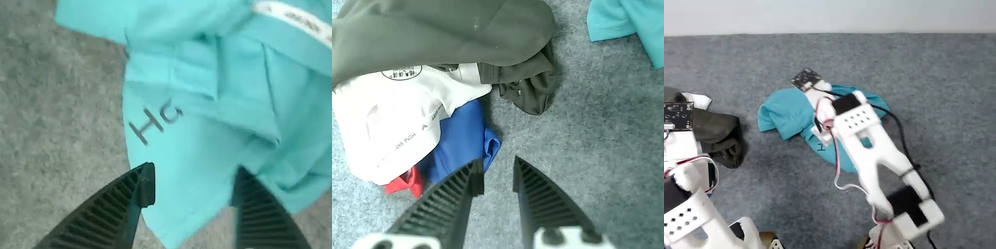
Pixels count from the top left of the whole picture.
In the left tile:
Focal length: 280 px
Is point [97, 228] more remote from the camera than point [46, 127]? Answer yes or no.

No.

In this picture, how far from the camera is point [143, 228] in m?

That's 0.213m.

Depth of point [79, 53] from the viewer in m?

Estimated at 0.184m.

how far point [88, 94] from point [143, 228]
Measure in m.

approx 0.108m

Find the distance between point [114, 57] and the camera. Measure in m.

Looks like 0.185m.

Quick sanity check: point [80, 137] more than 0.1m out from the camera? Answer yes or no.

Yes.

What depth does the camera see point [88, 94] at in m?

Estimated at 0.190m.

